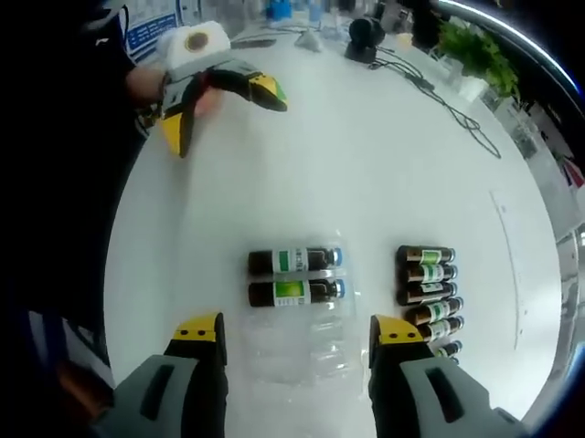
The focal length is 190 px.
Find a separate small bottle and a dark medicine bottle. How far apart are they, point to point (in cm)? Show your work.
Separate small bottle: pixel (275, 294), depth ≈ 13.0 cm
Dark medicine bottle: pixel (293, 259), depth ≈ 13.9 cm
Gap in the image plane ≈ 2.7 cm
Depth gap = 13.9 - 13.0 = 0.9 cm
Distance = √(gap in the image plane² + depth gap²) = √(2.7² + 0.9²) = 2.8 cm
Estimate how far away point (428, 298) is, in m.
0.136
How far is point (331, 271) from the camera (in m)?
0.154
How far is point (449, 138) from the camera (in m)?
0.259
